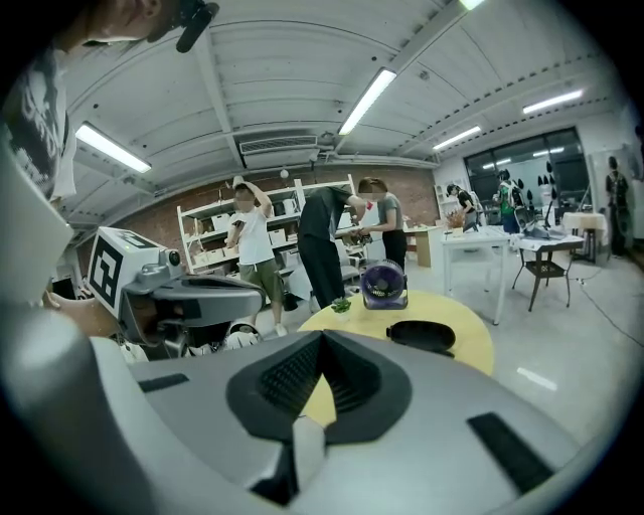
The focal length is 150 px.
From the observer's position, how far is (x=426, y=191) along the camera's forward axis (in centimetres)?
387.1

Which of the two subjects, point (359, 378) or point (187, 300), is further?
point (187, 300)

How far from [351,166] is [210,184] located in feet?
9.94

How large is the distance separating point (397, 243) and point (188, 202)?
11.699 feet

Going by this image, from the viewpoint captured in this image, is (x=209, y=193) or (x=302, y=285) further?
(x=209, y=193)

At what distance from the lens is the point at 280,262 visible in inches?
95.87

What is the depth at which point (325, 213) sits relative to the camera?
3.745 feet

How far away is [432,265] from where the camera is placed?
2487 millimetres

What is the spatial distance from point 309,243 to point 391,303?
0.73 m

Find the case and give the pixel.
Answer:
(420,335)

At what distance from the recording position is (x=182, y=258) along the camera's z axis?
7.687 ft

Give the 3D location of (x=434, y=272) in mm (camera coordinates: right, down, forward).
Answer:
(2015, 310, 2353)

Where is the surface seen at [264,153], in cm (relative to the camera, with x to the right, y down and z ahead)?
(-93.3, -164.2, 210.0)

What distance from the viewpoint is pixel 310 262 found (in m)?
1.13

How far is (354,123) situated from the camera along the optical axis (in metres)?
1.69

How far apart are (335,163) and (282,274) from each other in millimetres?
2510

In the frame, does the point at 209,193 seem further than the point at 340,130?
Yes

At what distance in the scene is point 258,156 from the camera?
2115 millimetres
